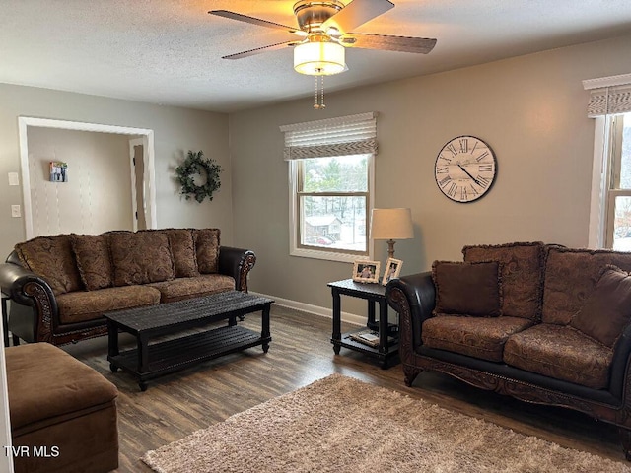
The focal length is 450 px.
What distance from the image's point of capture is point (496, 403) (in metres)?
2.96

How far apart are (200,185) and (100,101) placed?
1494 mm

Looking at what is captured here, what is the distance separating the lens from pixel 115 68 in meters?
3.84

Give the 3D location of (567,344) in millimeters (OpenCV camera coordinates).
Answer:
(1452, 622, 2621)

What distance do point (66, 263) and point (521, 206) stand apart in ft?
13.1

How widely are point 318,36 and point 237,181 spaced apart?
3828mm

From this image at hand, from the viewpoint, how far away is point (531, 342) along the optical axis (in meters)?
2.69

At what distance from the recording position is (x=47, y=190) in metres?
6.22

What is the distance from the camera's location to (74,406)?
6.79ft

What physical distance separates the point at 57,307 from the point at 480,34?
3.77 metres

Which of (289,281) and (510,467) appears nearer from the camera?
(510,467)

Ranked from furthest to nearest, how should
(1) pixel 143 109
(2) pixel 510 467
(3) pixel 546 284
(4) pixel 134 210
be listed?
(4) pixel 134 210
(1) pixel 143 109
(3) pixel 546 284
(2) pixel 510 467

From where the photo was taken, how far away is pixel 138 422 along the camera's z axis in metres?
2.75

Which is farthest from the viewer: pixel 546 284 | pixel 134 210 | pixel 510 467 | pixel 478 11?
pixel 134 210

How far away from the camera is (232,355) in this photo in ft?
12.9

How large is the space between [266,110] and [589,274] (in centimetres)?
398

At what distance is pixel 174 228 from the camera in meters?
5.55

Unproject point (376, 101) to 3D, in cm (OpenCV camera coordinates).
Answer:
(60, -135, 453)

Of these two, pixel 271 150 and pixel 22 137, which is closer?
pixel 22 137

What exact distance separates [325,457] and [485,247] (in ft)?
6.71

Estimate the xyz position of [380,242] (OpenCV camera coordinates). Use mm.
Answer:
(654, 65, 4605)

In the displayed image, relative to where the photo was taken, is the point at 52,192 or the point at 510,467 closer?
the point at 510,467

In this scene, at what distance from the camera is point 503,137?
3723mm
